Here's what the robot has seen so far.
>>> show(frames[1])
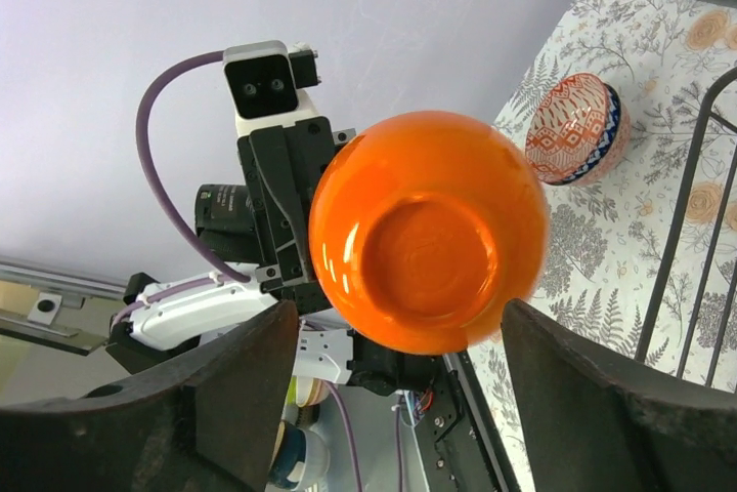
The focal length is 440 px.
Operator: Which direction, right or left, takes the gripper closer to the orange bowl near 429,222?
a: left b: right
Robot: b
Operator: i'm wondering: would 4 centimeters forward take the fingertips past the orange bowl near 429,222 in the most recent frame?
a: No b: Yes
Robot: b
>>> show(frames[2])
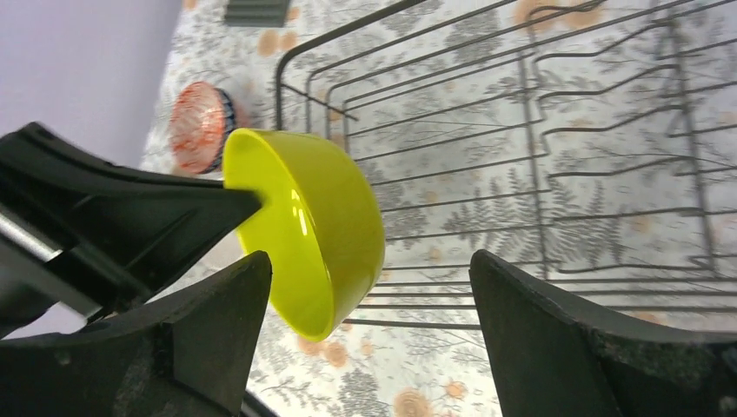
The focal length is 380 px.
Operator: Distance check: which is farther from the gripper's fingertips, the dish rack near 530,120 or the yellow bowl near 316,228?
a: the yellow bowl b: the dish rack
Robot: b
